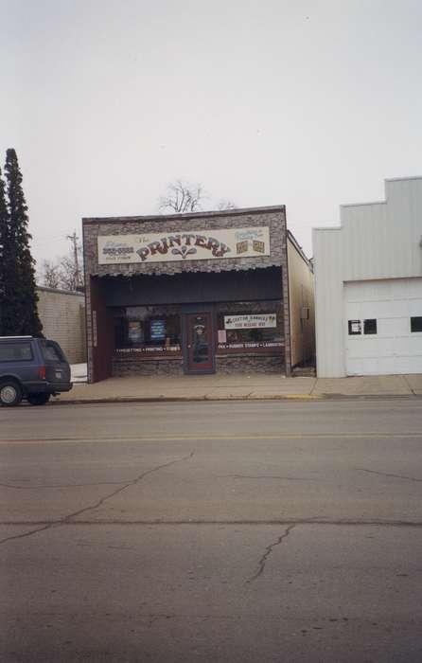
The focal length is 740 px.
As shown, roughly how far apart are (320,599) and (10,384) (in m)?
15.4

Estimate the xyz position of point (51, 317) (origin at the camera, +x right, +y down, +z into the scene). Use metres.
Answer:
(-7.66, -0.66, 35.38)

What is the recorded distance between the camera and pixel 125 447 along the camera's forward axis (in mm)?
10867

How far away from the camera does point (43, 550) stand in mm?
6023

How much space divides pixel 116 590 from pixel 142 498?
8.48 feet

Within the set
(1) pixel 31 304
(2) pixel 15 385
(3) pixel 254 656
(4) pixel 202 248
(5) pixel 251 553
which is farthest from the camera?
(1) pixel 31 304

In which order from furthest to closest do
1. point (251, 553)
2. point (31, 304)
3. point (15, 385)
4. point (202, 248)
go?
point (31, 304)
point (202, 248)
point (15, 385)
point (251, 553)

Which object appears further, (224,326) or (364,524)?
(224,326)

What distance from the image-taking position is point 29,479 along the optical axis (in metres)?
8.84

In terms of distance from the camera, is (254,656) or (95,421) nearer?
(254,656)

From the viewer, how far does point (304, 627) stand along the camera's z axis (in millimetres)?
4348

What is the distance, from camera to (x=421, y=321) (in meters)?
22.5

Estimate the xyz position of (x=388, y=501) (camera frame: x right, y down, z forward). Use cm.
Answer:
(172, 164, 712)

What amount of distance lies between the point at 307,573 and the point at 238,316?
20.6 metres

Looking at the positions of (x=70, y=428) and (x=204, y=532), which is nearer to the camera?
(x=204, y=532)

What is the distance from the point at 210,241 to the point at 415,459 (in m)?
15.9

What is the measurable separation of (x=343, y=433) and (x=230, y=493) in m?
4.13

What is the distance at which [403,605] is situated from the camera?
4605 millimetres

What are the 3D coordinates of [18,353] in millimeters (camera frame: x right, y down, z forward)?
(-4971, 574, 19016)

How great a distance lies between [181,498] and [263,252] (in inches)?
665

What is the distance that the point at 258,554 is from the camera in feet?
18.7

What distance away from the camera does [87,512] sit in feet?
23.5

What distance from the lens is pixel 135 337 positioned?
87.9ft
